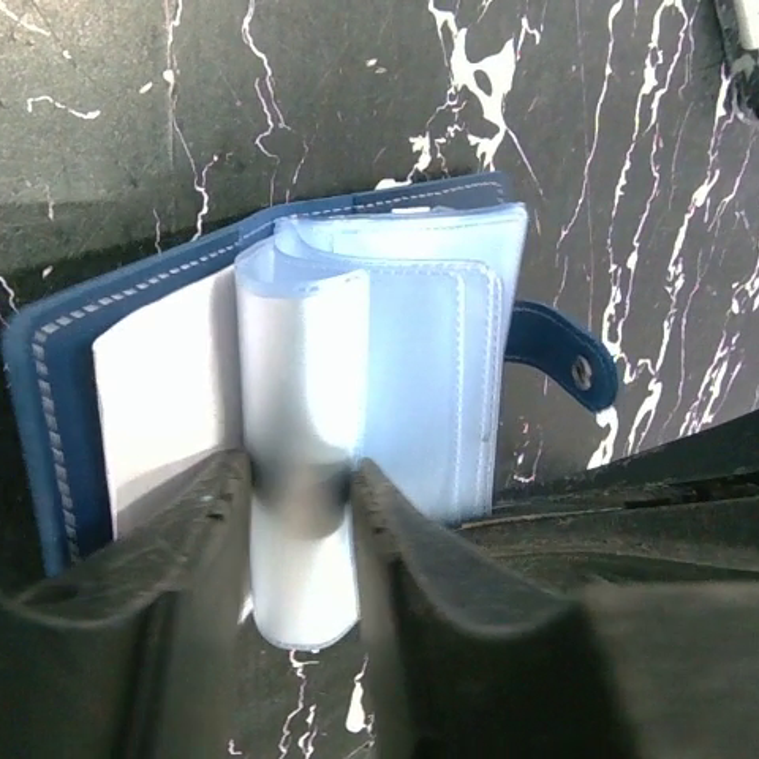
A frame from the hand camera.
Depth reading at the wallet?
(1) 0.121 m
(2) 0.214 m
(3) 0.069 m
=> (1)
